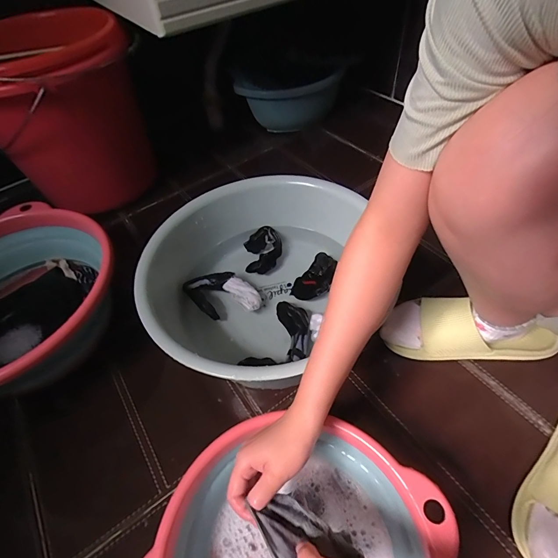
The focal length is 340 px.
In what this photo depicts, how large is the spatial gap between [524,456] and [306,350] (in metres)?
0.315

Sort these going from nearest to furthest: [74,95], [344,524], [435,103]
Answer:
[435,103] < [344,524] < [74,95]

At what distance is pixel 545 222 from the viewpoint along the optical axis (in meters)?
0.223

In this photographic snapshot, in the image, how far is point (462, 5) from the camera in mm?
211

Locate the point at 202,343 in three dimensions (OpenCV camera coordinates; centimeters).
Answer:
(-12.0, 10.2, 54.0)

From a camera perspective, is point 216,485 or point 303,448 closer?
point 303,448

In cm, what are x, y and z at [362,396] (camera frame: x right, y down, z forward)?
(12.4, 17.5, 50.6)

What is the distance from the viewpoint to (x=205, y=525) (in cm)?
38.7

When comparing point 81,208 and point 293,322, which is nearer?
point 293,322

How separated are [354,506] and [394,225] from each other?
0.328 meters

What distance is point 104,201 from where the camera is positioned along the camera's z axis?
45.61 inches

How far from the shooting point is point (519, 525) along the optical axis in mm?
388

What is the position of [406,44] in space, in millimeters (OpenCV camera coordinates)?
(362, -664, 965)

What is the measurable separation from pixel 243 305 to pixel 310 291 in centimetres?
11.7

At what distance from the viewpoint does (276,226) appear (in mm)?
688

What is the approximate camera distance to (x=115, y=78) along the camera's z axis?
74.0 cm

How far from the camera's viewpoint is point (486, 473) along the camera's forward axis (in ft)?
1.462

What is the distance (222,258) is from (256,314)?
0.493ft

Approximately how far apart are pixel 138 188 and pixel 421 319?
3.569ft

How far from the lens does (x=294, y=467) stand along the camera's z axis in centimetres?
32.8

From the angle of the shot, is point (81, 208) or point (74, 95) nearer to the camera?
point (74, 95)

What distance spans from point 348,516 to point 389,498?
0.064m

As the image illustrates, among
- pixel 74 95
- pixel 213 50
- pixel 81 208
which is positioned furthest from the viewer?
pixel 81 208
